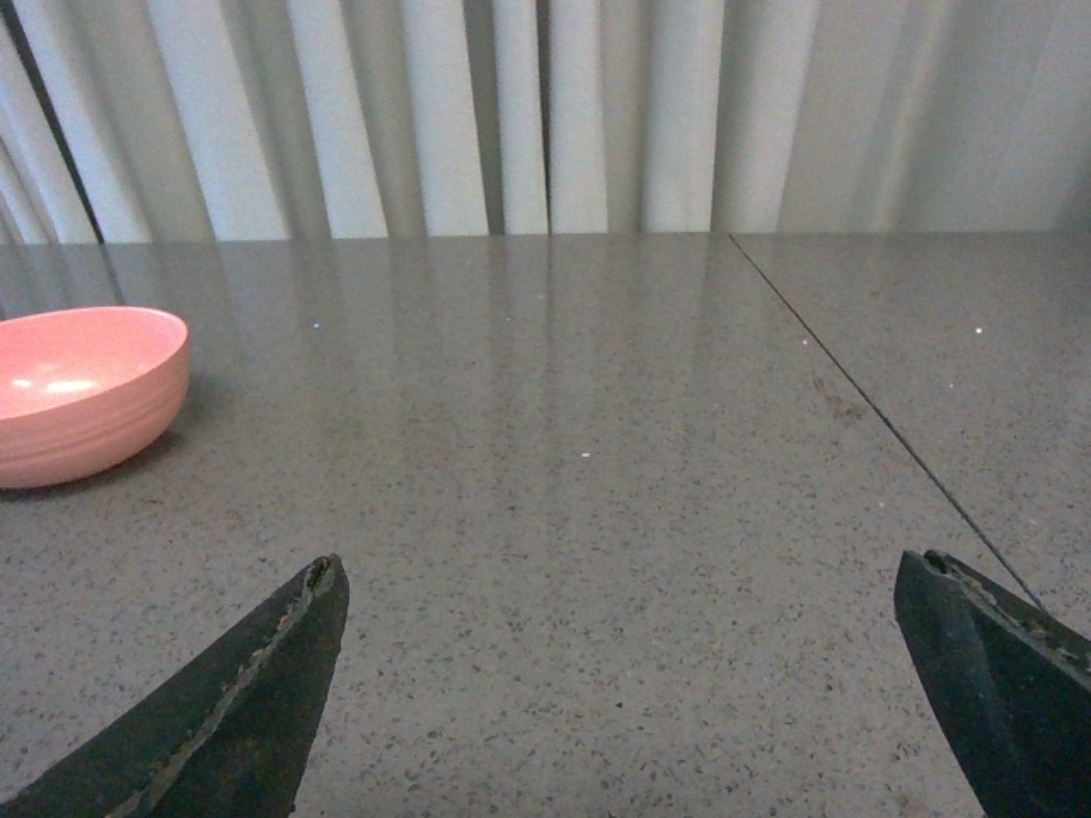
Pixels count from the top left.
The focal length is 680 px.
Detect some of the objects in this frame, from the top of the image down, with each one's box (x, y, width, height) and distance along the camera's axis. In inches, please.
1. white curtain: [0, 0, 1091, 244], 26.0 in
2. pink bowl: [0, 307, 189, 182], 15.2 in

